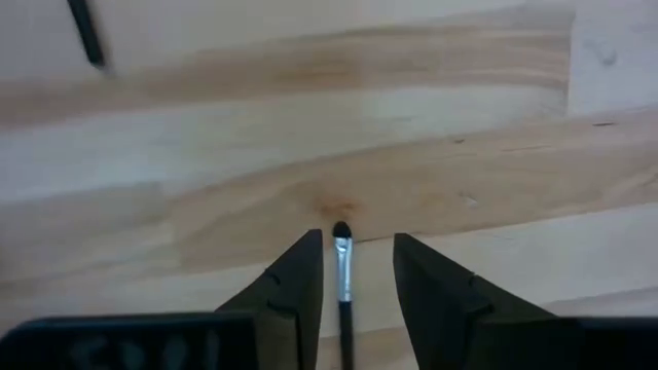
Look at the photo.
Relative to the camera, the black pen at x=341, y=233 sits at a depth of 5.5 in.
